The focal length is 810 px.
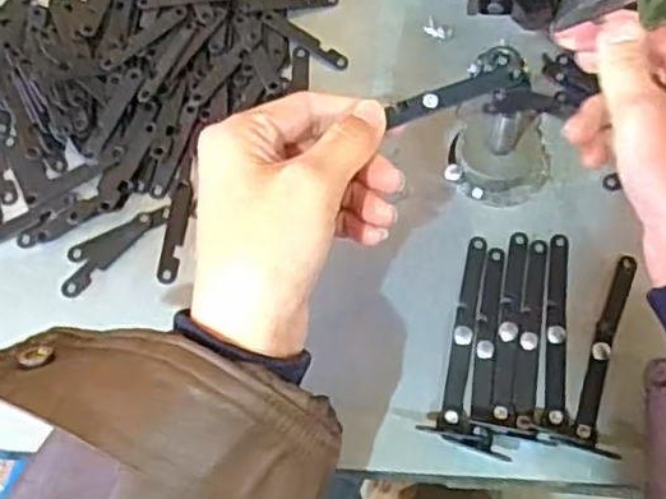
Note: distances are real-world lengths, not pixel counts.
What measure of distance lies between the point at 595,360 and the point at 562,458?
46 mm

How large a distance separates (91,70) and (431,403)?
237mm

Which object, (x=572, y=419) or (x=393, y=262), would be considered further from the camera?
(x=393, y=262)

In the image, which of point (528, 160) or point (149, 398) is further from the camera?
point (528, 160)

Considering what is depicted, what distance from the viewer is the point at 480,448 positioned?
1.116 ft

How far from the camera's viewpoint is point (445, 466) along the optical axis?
34.2 cm

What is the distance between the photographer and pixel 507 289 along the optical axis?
36.7 cm

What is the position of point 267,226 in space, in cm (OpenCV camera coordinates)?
(-2.2, -0.8, 27.6)

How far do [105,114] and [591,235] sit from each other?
0.24m

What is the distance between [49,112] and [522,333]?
253 millimetres

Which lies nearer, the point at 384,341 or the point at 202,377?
the point at 202,377

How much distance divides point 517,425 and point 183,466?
153 mm

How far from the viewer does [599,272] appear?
365 mm

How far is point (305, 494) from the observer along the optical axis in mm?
285

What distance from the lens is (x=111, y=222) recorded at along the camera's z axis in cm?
39.3

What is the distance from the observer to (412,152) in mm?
398

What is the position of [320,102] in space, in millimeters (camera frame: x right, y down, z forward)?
(-5, -58, 322)

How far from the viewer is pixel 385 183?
310 mm

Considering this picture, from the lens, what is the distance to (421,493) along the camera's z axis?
110.7cm

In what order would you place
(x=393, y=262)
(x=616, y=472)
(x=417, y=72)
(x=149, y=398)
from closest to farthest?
1. (x=149, y=398)
2. (x=616, y=472)
3. (x=393, y=262)
4. (x=417, y=72)

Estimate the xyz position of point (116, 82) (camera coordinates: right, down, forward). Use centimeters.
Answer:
(-10.8, -8.4, 41.4)

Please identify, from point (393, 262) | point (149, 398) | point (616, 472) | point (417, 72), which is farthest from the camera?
point (417, 72)

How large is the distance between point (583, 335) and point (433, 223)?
3.38 inches
